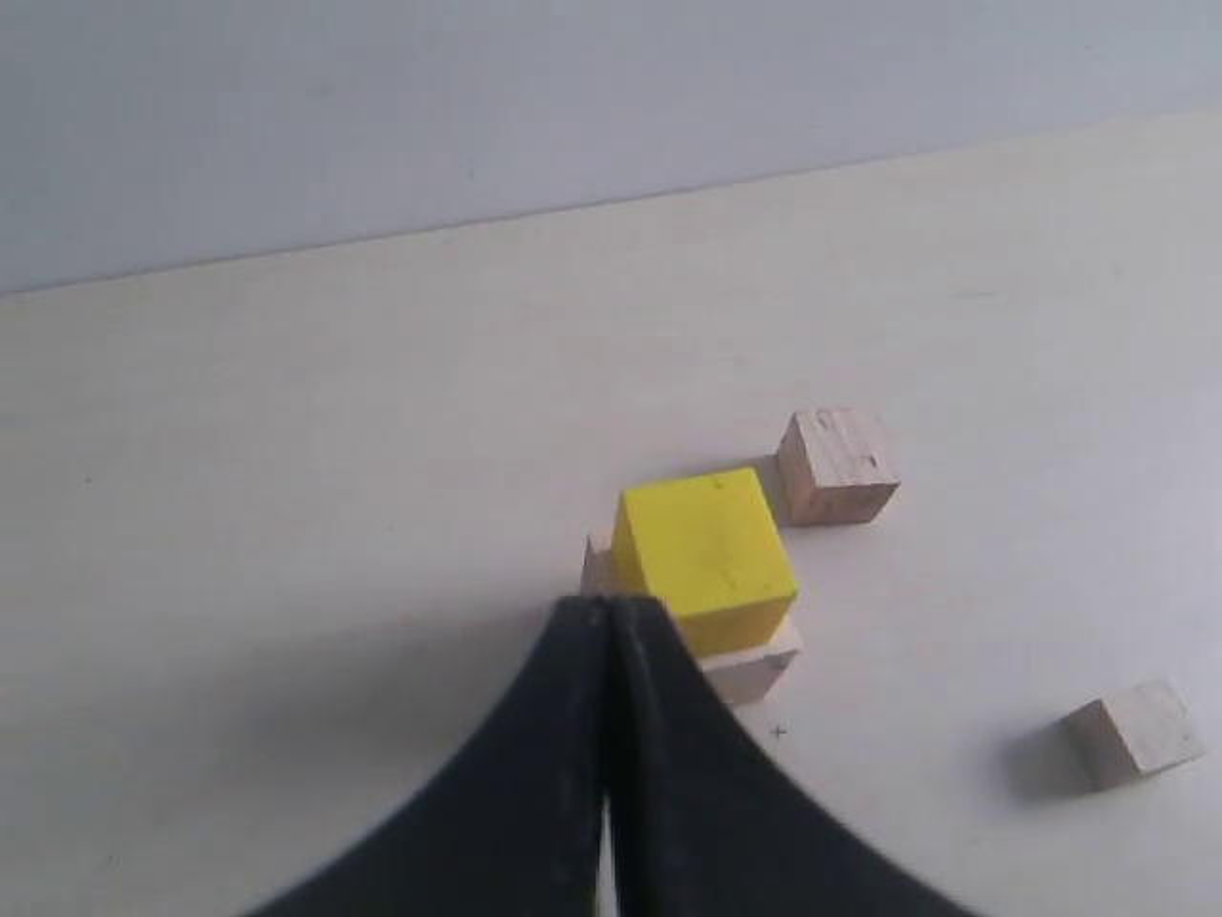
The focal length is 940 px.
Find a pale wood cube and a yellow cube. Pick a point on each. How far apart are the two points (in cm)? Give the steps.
Pale wood cube: pixel (837, 472), depth: about 51.8 cm
Yellow cube: pixel (697, 545), depth: about 38.5 cm
Difference across the image: about 9.2 cm
Depth difference = 51.8 - 38.5 = 13.3 cm
Total distance = sqrt(difference across the image^2 + depth difference^2) = sqrt(9.2^2 + 13.3^2) = 16.2 cm
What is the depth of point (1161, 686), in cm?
48.1
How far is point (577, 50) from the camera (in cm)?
55.9
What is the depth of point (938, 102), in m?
0.691
